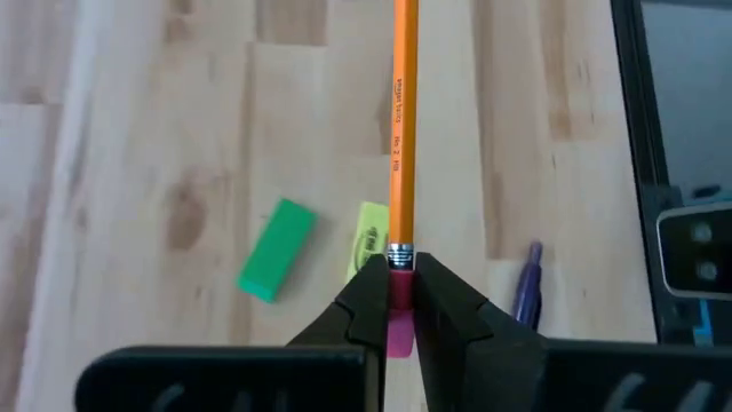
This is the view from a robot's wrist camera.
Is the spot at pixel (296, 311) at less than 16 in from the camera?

yes

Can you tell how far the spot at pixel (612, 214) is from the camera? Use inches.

8.4 in

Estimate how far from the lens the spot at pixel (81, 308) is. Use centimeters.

17.4 cm

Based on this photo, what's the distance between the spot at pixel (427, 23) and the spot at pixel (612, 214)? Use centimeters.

15.6 cm

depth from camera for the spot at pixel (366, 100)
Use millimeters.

209 mm

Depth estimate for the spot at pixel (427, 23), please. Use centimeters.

22.2 cm

